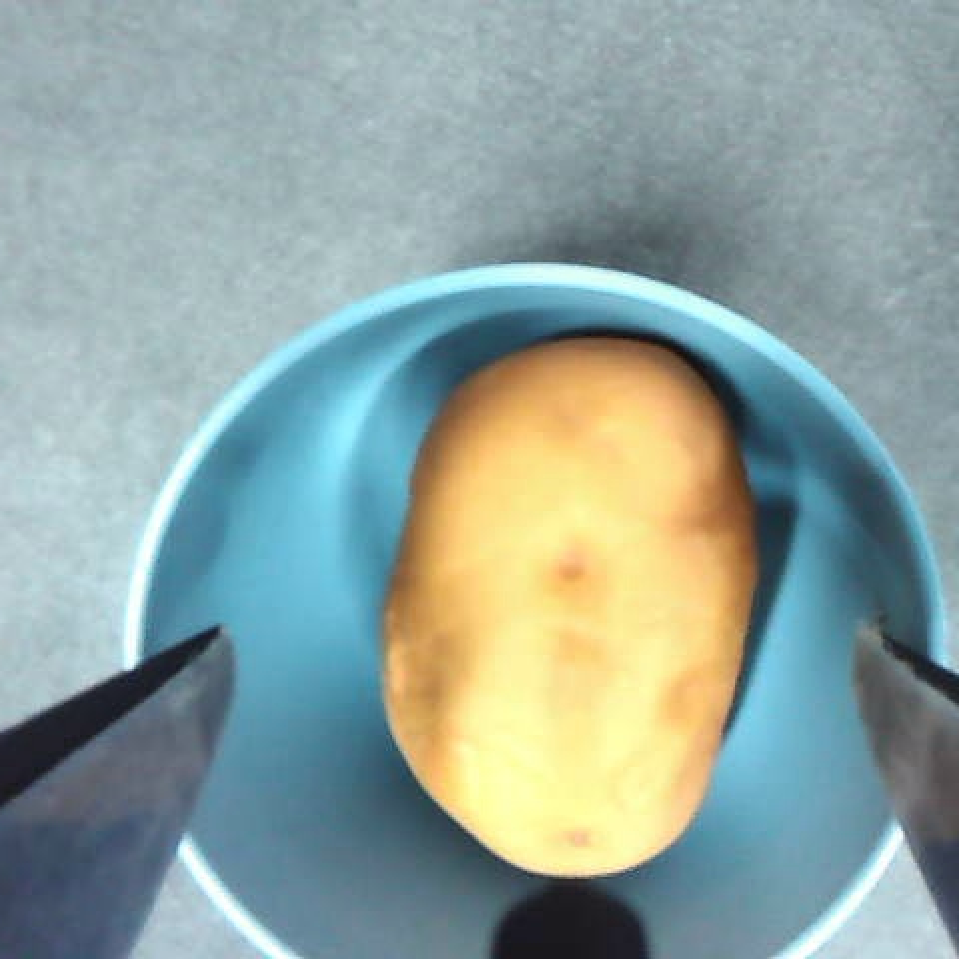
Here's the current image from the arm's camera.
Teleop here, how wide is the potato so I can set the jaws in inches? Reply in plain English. Looks like 2.2 inches.
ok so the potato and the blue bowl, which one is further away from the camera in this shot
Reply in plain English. I'd go with the blue bowl.
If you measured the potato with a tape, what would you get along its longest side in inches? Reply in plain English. I'd put the potato at 3.4 inches.
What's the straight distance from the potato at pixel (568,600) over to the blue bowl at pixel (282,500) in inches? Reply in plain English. Looks like 2.2 inches.
